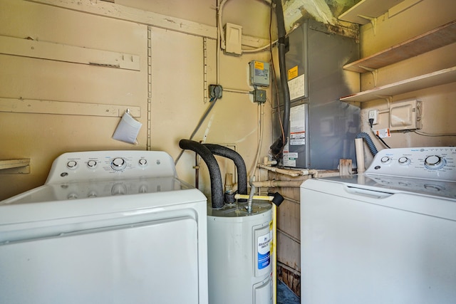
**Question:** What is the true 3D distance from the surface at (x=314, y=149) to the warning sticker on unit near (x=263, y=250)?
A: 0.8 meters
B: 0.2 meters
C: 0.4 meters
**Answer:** A

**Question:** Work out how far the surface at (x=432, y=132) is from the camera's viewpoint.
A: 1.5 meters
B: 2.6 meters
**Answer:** A

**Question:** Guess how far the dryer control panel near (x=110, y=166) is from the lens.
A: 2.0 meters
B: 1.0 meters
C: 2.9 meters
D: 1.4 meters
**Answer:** D

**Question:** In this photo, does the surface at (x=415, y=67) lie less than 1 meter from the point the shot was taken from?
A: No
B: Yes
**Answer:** A

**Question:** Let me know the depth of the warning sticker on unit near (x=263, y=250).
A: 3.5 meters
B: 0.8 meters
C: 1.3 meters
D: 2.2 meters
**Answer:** C

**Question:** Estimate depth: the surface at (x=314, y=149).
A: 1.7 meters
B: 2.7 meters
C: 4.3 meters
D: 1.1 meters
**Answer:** A

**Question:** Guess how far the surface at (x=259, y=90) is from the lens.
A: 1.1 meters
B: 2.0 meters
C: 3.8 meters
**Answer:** B

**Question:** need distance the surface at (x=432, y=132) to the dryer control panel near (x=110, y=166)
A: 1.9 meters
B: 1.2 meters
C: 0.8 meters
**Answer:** A

